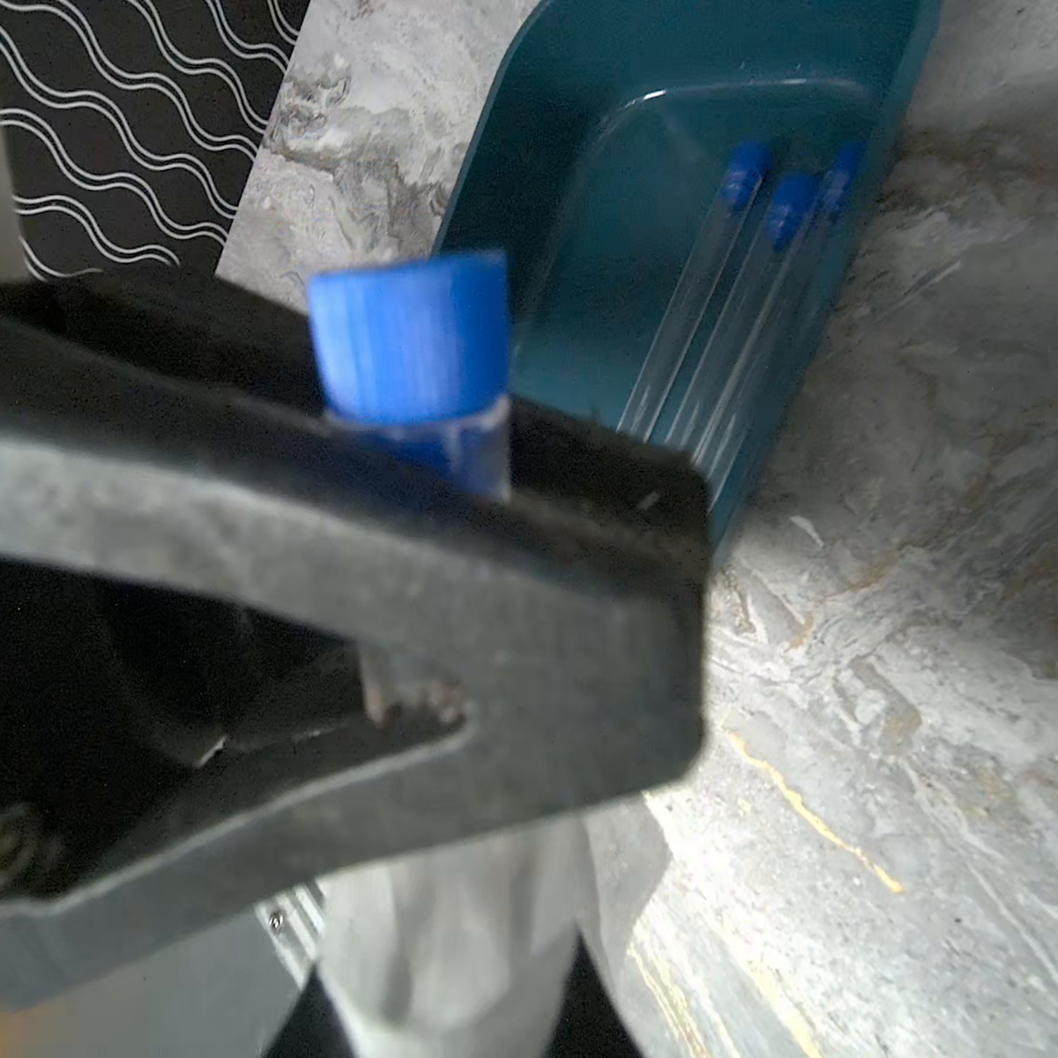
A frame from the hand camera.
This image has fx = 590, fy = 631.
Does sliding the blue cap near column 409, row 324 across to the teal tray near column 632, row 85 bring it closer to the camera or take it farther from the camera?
farther

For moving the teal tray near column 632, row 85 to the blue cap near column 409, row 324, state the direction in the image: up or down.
down

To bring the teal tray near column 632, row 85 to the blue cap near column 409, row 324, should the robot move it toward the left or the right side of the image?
left

